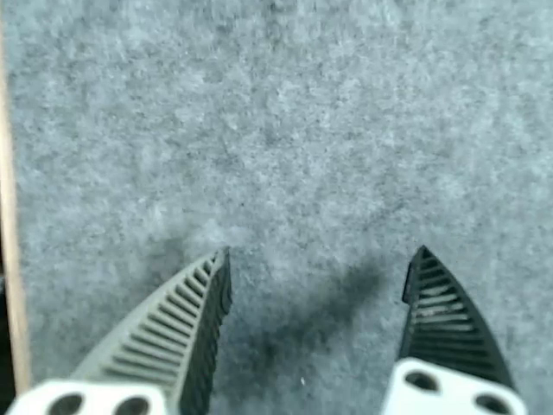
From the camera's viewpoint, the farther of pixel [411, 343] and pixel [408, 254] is pixel [408, 254].
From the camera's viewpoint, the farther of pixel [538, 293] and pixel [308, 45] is pixel [538, 293].
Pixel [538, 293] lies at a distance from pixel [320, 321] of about 3.8 inches.
